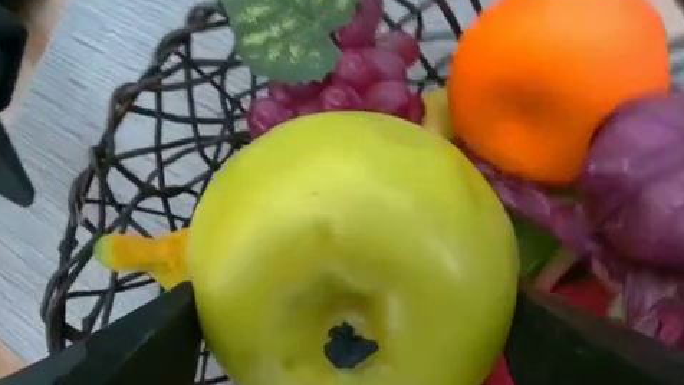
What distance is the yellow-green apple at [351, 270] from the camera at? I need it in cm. Roughly 8.6 cm from the viewpoint.
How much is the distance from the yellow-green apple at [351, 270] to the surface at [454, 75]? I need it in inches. I get 5.1 in.
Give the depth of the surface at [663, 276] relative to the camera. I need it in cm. It's roughly 13.7 cm from the lens.
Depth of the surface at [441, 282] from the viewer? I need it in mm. About 85 mm from the camera.
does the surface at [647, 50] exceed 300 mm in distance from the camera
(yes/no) no
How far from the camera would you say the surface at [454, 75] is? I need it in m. That's 0.191 m.
